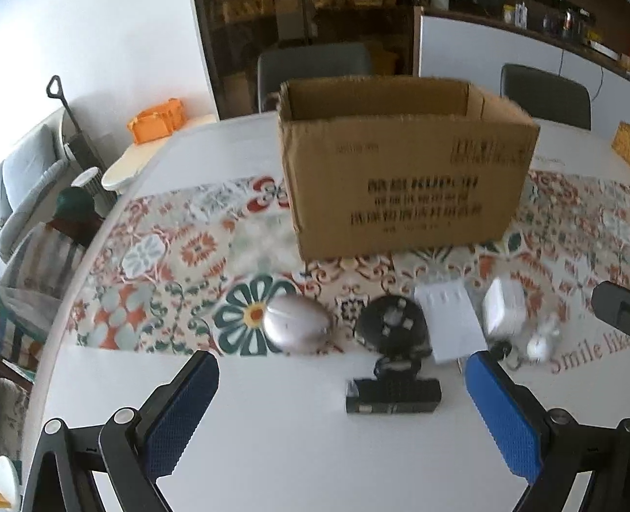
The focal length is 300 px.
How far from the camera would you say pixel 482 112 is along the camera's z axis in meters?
0.285

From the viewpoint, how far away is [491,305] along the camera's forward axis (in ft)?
0.725

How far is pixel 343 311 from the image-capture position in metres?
0.271

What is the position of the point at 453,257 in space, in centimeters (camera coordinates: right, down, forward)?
(14.8, 0.0, 29.9)

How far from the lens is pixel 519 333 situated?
0.742 ft

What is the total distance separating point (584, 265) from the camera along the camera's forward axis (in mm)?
262

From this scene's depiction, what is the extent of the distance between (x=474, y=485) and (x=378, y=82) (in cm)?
40.3

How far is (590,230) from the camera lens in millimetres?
300

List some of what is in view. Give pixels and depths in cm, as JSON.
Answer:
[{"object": "black remote-like bar", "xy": [393, 395], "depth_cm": 18.9}, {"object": "round black disc", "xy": [392, 324], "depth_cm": 22.6}, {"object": "open cardboard box", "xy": [406, 181], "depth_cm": 23.7}, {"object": "white charger cube", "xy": [505, 306], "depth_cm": 20.1}, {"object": "flat white socket block", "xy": [449, 322], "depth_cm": 23.0}, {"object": "table", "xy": [297, 473], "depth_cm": 17.9}]

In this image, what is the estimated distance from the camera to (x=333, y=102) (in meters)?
0.316

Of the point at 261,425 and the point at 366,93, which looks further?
the point at 366,93

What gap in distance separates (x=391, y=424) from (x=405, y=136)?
0.721 ft

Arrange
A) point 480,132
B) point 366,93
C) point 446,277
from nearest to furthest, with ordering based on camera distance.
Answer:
point 480,132, point 446,277, point 366,93

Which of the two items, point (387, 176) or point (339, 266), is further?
point (339, 266)

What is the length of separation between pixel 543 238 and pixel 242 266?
0.370 m

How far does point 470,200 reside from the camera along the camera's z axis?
252 millimetres

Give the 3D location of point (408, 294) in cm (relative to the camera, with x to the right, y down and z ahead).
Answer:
(8.9, 3.7, 27.3)

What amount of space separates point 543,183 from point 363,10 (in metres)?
1.012
